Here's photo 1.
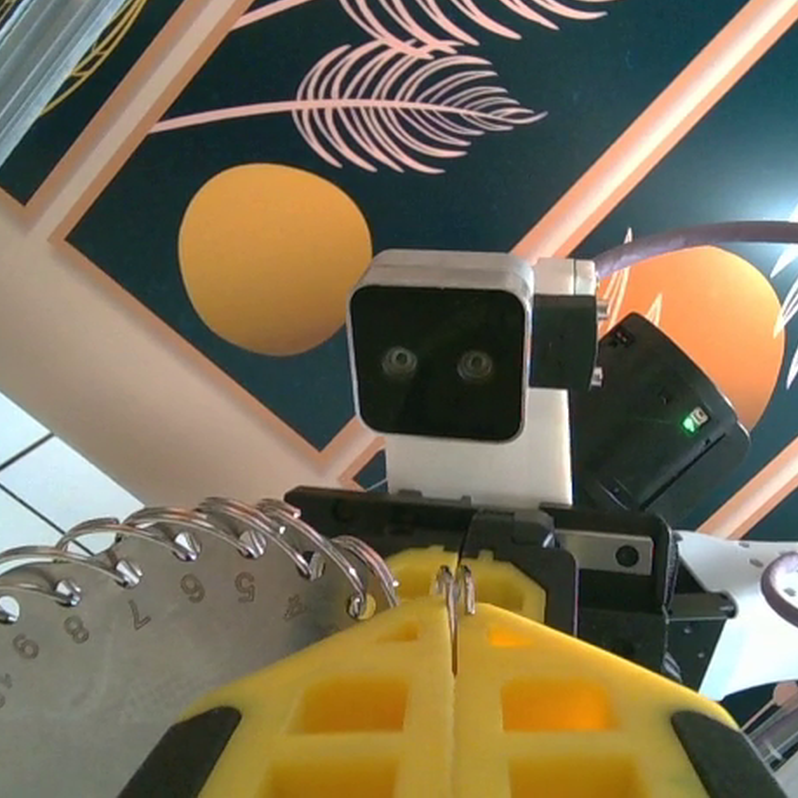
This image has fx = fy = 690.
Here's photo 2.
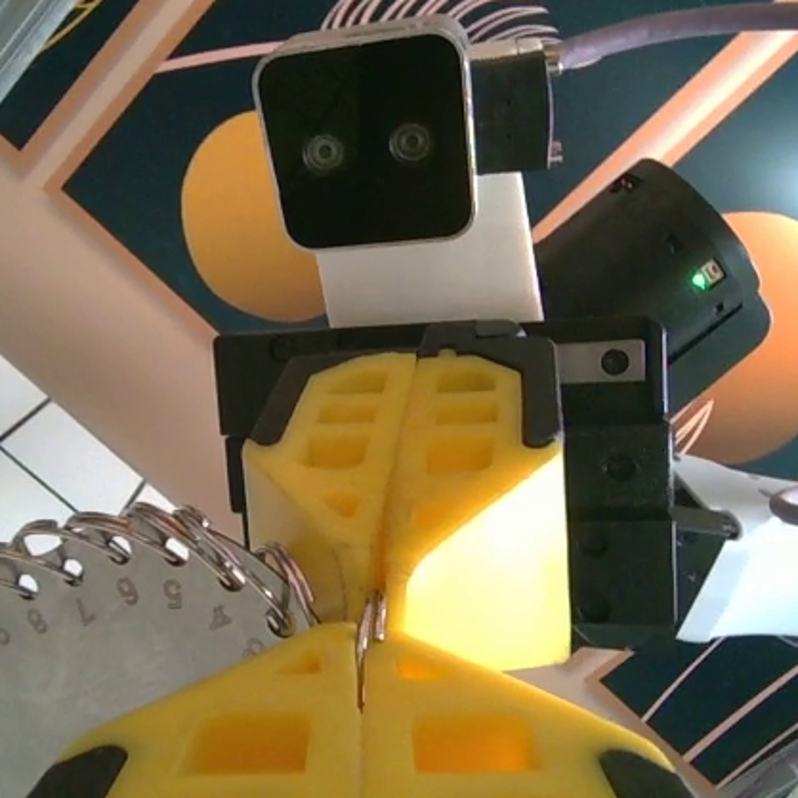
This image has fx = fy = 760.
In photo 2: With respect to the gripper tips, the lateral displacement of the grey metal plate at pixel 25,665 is 51 mm left.
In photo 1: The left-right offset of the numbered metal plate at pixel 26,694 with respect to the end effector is 72 mm left.
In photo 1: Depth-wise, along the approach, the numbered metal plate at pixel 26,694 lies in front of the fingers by 12 mm.
